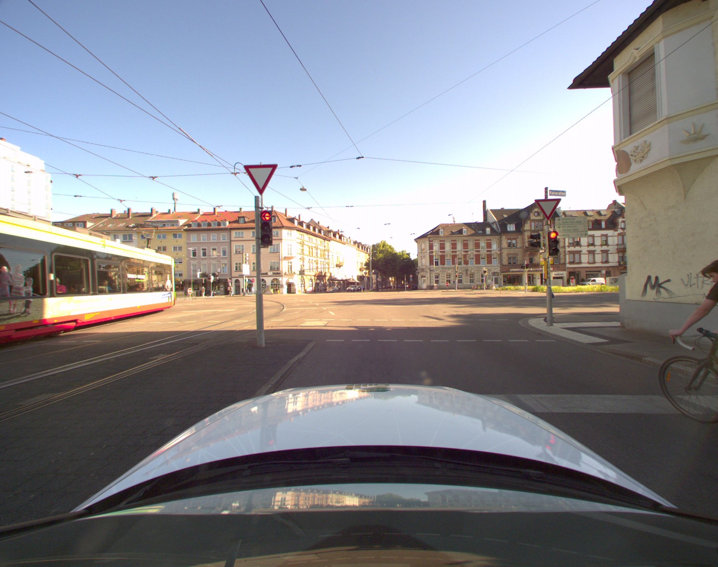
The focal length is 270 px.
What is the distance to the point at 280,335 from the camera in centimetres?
755

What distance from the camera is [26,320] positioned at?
6797 millimetres

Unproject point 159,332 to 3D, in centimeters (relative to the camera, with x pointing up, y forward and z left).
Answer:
(-155, 830, 633)

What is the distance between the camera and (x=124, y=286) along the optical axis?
36.3 ft

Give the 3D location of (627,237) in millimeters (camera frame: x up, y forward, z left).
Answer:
(1215, 7497, -7361)

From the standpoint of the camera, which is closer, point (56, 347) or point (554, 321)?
point (56, 347)

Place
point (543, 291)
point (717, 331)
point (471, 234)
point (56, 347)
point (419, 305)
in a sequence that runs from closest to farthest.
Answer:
1. point (717, 331)
2. point (56, 347)
3. point (419, 305)
4. point (543, 291)
5. point (471, 234)

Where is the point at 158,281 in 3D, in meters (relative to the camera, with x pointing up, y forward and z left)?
(-0.01, 15.19, 11.61)

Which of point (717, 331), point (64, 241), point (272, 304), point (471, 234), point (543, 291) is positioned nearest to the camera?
point (717, 331)

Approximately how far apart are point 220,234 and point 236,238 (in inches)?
145

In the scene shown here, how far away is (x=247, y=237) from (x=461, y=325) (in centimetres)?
5788

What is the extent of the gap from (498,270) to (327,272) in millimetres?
42525

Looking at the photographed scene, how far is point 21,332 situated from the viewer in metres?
6.64

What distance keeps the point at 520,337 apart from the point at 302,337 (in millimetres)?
5918

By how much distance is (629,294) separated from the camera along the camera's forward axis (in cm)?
747

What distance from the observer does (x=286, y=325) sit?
9352mm

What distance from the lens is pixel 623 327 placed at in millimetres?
7646

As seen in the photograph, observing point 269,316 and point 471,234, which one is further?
point 471,234

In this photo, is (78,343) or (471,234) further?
(471,234)

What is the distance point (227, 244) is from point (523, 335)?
203 feet

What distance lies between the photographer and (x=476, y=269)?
188 ft

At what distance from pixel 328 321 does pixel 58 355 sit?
22.8ft

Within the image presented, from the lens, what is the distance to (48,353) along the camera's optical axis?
5.94m
